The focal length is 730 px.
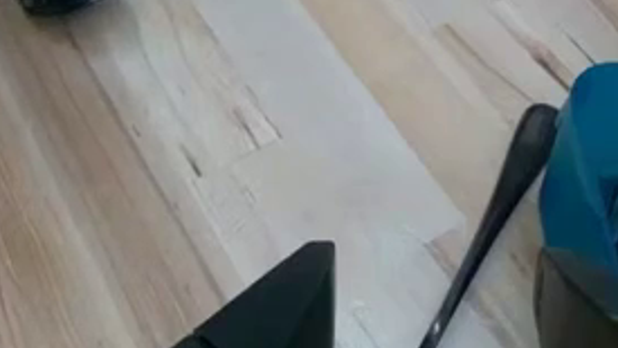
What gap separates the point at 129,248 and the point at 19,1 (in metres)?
0.13

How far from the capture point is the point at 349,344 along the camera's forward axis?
26.7 centimetres

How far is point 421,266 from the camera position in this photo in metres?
0.28

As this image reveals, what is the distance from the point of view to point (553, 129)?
1.018 ft

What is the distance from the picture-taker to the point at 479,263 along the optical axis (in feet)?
0.92

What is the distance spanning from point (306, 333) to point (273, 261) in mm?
201

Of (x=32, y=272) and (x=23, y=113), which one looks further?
(x=23, y=113)

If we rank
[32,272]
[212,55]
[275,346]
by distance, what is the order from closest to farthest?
[275,346] → [32,272] → [212,55]

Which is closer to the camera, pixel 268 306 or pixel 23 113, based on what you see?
pixel 268 306

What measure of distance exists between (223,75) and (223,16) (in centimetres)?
3.3

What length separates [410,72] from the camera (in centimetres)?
32.6

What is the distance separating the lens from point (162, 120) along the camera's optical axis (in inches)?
12.28

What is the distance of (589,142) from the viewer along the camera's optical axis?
269 mm

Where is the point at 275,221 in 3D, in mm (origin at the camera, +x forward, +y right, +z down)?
(290, -13, 18)

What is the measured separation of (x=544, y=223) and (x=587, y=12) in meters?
0.12

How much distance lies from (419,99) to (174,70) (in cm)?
10.8

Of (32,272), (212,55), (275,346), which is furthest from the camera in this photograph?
(212,55)

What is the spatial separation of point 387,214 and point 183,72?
110mm

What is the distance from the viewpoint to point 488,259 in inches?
11.18

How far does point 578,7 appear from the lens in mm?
347

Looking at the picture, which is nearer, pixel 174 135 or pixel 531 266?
pixel 531 266

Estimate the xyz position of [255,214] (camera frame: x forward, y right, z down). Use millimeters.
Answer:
(292, -21, 16)

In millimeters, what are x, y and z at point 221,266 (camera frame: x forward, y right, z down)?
(281, -32, 35)
